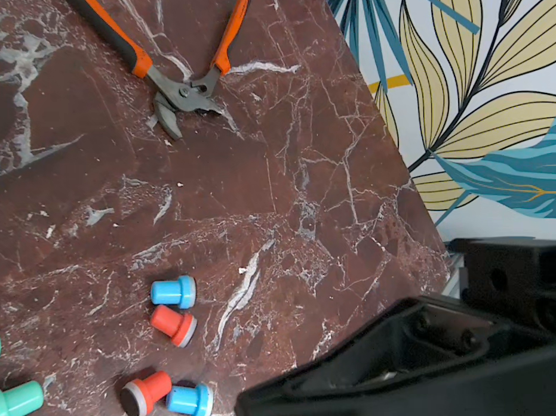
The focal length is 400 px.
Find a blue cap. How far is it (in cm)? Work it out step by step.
Location: (171, 290)
Edges: (150, 292), (195, 292)
Apparent span = 195 - 150 = 45 px
True span ≈ 3.7 cm
Distance from the camera = focal length × true span / apparent span = 400 × 3.7 / 45 = 32.9 cm
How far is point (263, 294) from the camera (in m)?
0.41
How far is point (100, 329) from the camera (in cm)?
31.8
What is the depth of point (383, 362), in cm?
13.8
